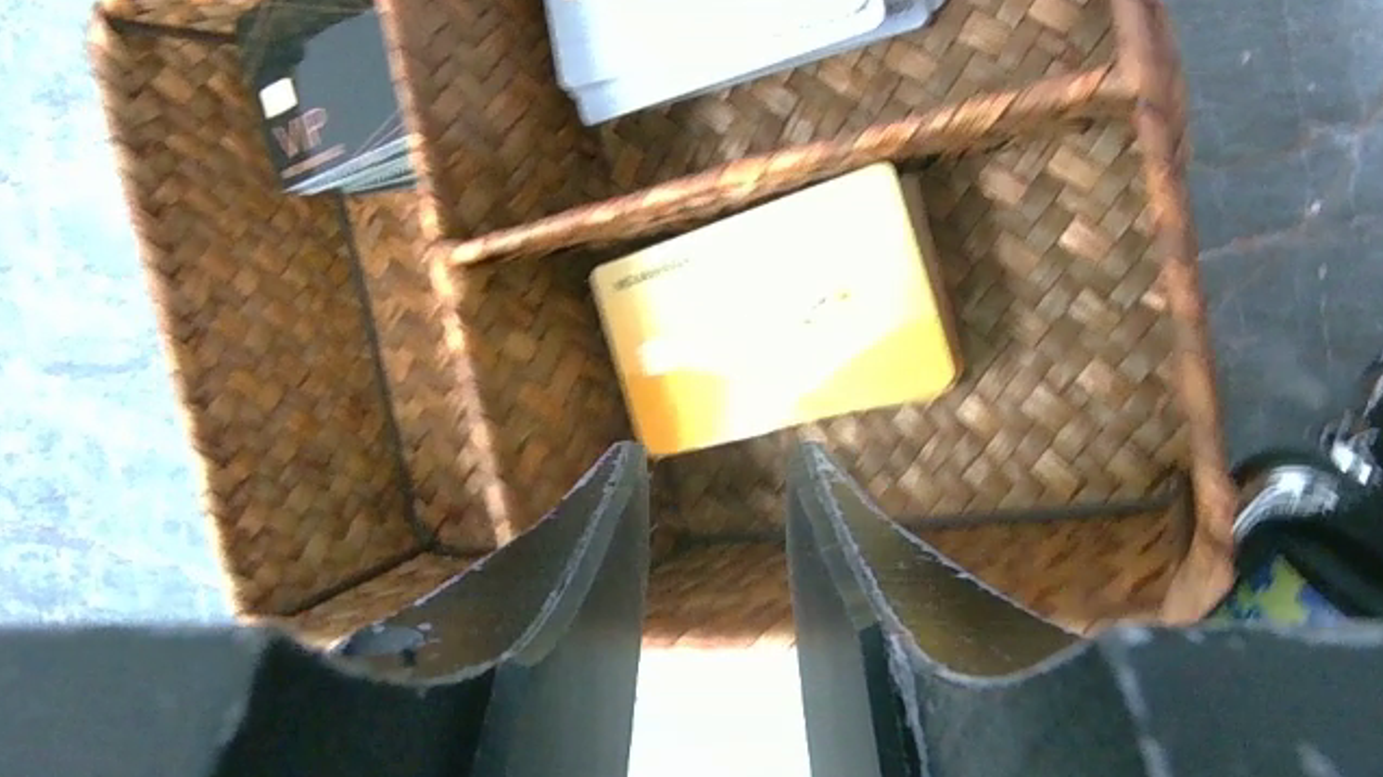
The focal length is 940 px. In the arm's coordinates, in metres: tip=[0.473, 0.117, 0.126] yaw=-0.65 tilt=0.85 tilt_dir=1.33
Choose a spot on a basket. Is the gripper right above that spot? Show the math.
Basket: pixel (400, 393)
Where the gripper would land: (868, 383)
Error right in the image ≈ -0.176 m
Error up in the image ≈ -0.017 m
Image right, in the arm's axes = (cos(yaw), sin(yaw)) = (cos(-0.65), sin(-0.65)) = (0.796, -0.605)
Image up, in the arm's axes = (-sin(yaw), cos(yaw)) = (0.605, 0.796)
Move = error right × image right + error up × image up = -0.176 × (0.796, -0.605) + (-0.017) × (0.605, 0.796) = (-0.150, 0.093) m
New position = tip + move = (0.473, 0.117) + (-0.150, 0.093) = (0.323, 0.210) m
Length of the move = √((-0.150)² + 0.093²) = 0.176 m
Lined up (within 0.02 m)? 0.176 ≥ 0.02, so no
